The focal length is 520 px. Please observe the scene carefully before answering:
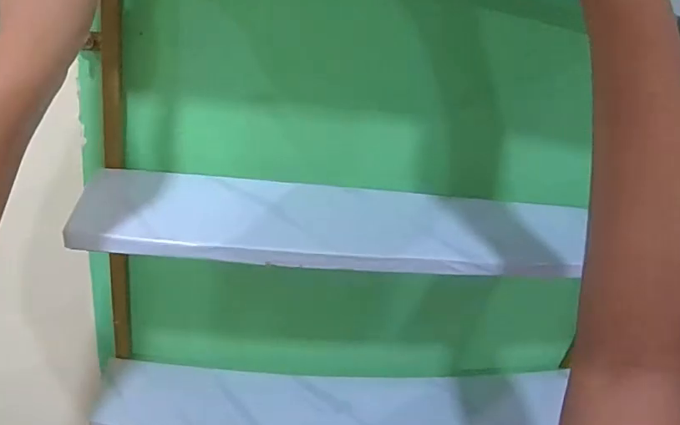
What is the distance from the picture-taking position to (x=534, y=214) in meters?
0.474

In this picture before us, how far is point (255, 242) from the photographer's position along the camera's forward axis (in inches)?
14.33

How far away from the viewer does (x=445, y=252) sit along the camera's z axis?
1.313ft

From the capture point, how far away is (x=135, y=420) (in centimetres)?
44.2

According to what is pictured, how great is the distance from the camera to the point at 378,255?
15.06 inches

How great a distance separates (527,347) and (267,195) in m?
0.426

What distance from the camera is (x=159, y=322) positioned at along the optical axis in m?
0.521

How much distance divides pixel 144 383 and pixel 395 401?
274mm

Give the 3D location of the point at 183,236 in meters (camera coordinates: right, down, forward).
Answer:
(-0.109, 0.017, 0.348)

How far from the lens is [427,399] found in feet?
1.840

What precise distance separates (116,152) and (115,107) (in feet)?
0.145

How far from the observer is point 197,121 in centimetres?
42.6

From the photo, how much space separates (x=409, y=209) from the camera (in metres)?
0.445

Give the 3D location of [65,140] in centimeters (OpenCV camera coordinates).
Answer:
(-28.1, -7.6, 47.4)

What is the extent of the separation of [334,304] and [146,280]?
203mm

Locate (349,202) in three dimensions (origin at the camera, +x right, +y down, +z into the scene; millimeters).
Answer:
(8, -9, 434)
